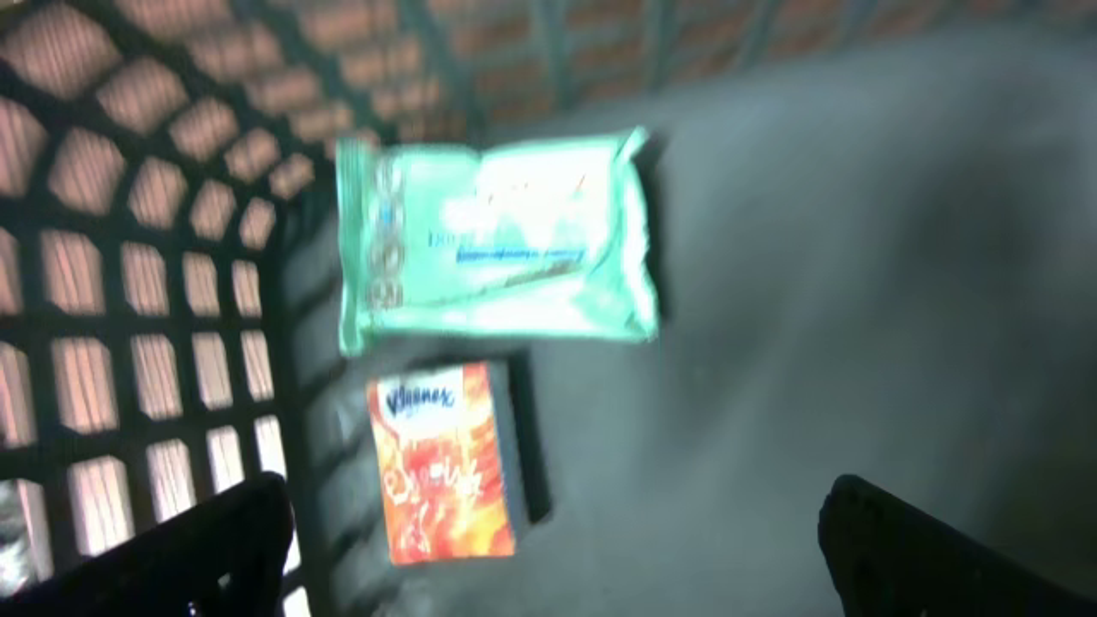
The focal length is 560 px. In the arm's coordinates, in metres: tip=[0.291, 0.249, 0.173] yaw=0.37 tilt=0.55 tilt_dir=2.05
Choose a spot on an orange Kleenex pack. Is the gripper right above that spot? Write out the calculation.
Orange Kleenex pack: pixel (443, 463)
Spot straight below the gripper: (571, 419)
Gap right in the picture ≈ -0.049 m
Gap up in the picture ≈ -0.014 m
Picture right, in the arm's axes = (cos(yaw), sin(yaw)) = (cos(0.37), sin(0.37)) = (0.932, 0.362)
Picture up, in the arm's axes = (-sin(yaw), cos(yaw)) = (-0.362, 0.932)
Move = gap right × picture right + gap up × picture up = -0.049 × (0.932, 0.362) + (-0.014) × (-0.362, 0.932) = (-0.041, -0.031) m
New position = tip + move = (0.291, 0.249) + (-0.041, -0.031) = (0.250, 0.218) m
Distance to move = √((-0.041)² + (-0.031)²) = 0.051 m
Lined up (within 0.02 m)? 0.051 ≥ 0.02, so no
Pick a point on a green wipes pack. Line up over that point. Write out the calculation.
Green wipes pack: pixel (497, 240)
Spot straight below the gripper: (571, 419)
Gap right in the picture ≈ -0.029 m
Gap up in the picture ≈ 0.070 m
Picture right, in the arm's axes = (cos(yaw), sin(yaw)) = (cos(0.37), sin(0.37)) = (0.932, 0.362)
Picture up, in the arm's axes = (-sin(yaw), cos(yaw)) = (-0.362, 0.932)
Move = gap right × picture right + gap up × picture up = -0.029 × (0.932, 0.362) + 0.070 × (-0.362, 0.932) = (-0.052, 0.055) m
New position = tip + move = (0.291, 0.249) + (-0.052, 0.055) = (0.239, 0.304) m
Distance to move = √((-0.052)² + 0.055²) = 0.076 m
Lined up before moving (within 0.02 m)? 0.076 ≥ 0.02, so no
